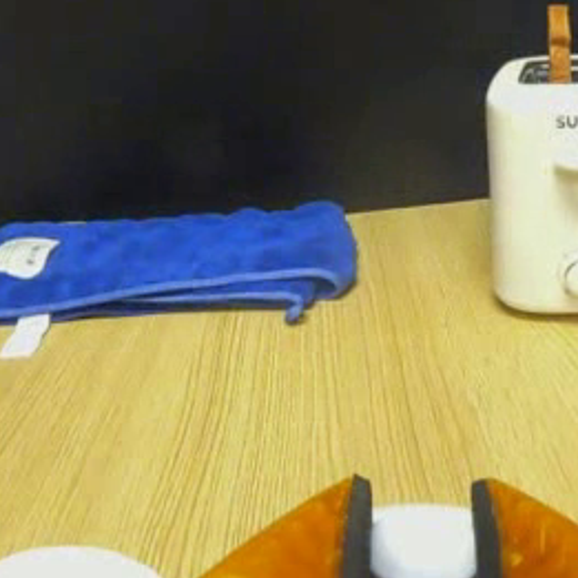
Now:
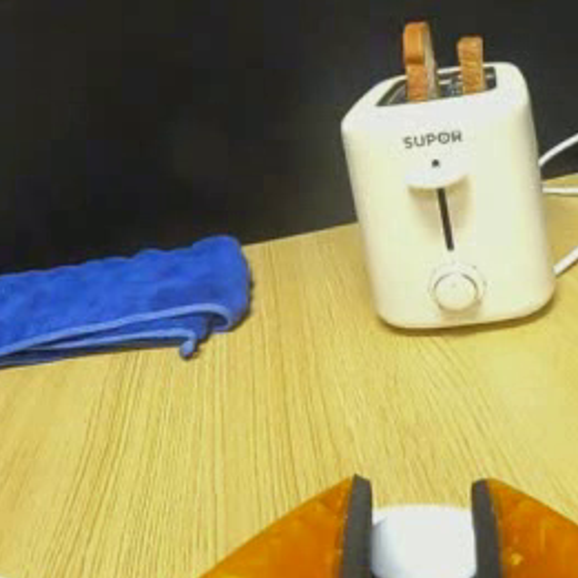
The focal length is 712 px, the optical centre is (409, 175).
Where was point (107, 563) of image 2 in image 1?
[213, 536]
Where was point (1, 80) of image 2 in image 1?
[114, 24]
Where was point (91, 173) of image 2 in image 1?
[198, 127]
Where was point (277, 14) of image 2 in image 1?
out of view
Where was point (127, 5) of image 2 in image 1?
out of view
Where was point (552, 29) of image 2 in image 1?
out of view
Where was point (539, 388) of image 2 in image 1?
out of view
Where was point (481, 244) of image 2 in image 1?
out of view
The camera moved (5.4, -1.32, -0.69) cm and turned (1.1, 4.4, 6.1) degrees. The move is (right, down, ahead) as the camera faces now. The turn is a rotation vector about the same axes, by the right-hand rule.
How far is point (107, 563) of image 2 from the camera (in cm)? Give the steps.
Same point in image 1: (213, 536)
Lens distortion: too large to triangulate
Depth ≈ 26.3 cm
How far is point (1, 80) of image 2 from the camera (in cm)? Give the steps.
Same point in image 1: (114, 24)
Lens distortion: too large to triangulate
Depth ≈ 58.7 cm
